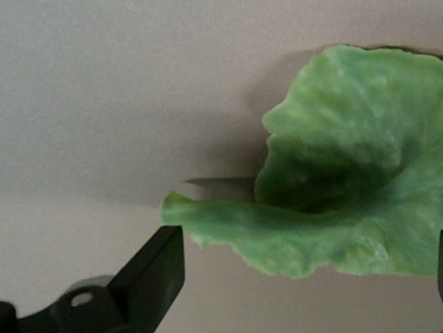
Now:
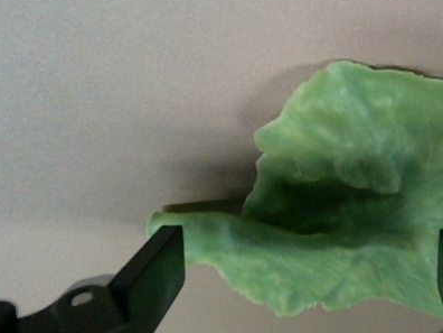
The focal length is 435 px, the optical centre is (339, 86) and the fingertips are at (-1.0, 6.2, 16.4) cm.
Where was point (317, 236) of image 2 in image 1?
[325, 212]
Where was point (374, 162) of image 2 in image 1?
[374, 138]
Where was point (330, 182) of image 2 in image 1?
[335, 158]
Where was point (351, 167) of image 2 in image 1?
[354, 144]
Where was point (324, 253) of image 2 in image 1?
[334, 226]
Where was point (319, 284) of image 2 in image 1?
[329, 250]
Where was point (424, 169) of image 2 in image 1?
[421, 142]
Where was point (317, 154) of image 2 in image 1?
[321, 133]
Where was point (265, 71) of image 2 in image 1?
[272, 54]
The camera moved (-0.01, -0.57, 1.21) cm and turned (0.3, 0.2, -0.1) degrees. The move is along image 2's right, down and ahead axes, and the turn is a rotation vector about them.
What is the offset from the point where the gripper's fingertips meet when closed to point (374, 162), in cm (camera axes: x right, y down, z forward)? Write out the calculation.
In image 1: (374, 138)
Lens distortion: small
Without the rotation = (374, 138) rotated by (-0.3, -0.2, 0.1) degrees = (372, 140)
Disparity in y = 140 - 162 = -22 px
Pixels from centre = 140 - 86 = 54 px
Depth = (focal length · move down - pixels from centre · move ahead) / disparity = (435 · (-0.57) - 54 · 1.21) / (-22) = (-247.95 - 65.34) / (-22) = -313.29 / (-22) = 14.2 cm
Right of the camera = (x - centre x) · depth / focal length = (374 - 339) · 14.2 / 435 = 1.1 cm
Down from the camera = (y - centre y) · depth / focal length = (162 - 86) · 14.2 / 435 = 2.5 cm
Offset = (right, down, depth) - fingertips = (1.1, 2.5, 14.2) - (-1.0, 6.2, 16.4) = (2.1, -3.7, -2.2) cm
If I closed now, would that point be between the fingertips? no
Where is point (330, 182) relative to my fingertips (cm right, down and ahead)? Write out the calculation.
In image 1: (335, 158)
Lens distortion: small
Without the rotation = (335, 158) rotated by (-0.3, -0.2, 0.1) degrees = (333, 160)
Disparity in y = 160 - 182 = -22 px
Pixels from centre = 160 - 86 = 74 px
Depth = (focal length · move down - pixels from centre · move ahead) / disparity = (435 · (-0.57) - 74 · 1.21) / (-22) = (-247.95 - 89.54) / (-22) = -337.49 / (-22) = 15.3 cm
Right of the camera = (x - centre x) · depth / focal length = (330 - 339) · 15.3 / 435 = -0.3 cm
Down from the camera = (y - centre y) · depth / focal length = (182 - 86) · 15.3 / 435 = 3.4 cm
Offset = (right, down, depth) - fingertips = (-0.3, 3.4, 15.3) - (-1.0, 6.2, 16.4) = (0.7, -2.8, -1.1) cm
If I closed now, would that point be between the fingertips? no
